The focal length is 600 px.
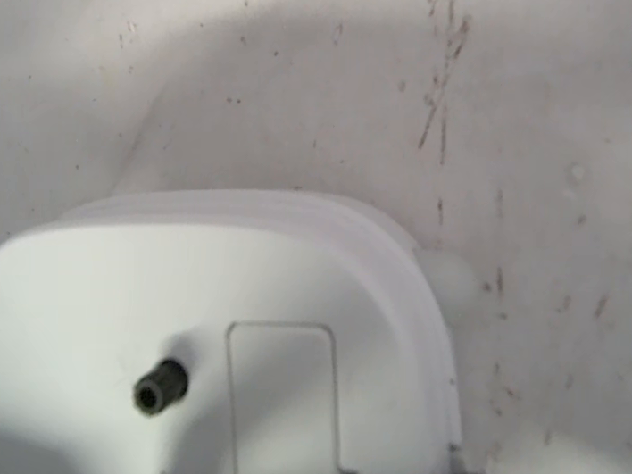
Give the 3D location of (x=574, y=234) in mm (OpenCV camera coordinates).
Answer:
(45, -1, 106)

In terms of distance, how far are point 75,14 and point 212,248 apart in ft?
0.439

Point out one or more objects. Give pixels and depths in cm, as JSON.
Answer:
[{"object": "battery cover", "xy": [283, 436], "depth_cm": 9.4}, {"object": "alarm", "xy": [87, 352], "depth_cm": 10.4}]

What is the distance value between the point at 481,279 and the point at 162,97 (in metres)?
0.101

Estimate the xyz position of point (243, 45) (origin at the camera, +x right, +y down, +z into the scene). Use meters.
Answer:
(-0.018, -0.045, 0.145)

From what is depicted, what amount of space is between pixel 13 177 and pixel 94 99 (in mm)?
64

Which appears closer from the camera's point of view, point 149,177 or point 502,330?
point 502,330

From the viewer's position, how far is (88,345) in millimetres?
104

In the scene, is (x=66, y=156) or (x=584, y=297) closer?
(x=584, y=297)

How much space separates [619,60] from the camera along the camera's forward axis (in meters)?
0.096

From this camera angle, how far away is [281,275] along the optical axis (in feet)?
0.297

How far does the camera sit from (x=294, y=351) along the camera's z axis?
0.299 ft

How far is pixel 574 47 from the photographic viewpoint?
0.100 meters

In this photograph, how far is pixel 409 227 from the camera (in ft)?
0.410

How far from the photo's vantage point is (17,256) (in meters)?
0.106

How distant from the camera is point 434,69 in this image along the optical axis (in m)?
0.116

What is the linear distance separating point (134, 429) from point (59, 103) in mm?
136

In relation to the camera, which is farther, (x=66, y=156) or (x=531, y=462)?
(x=66, y=156)
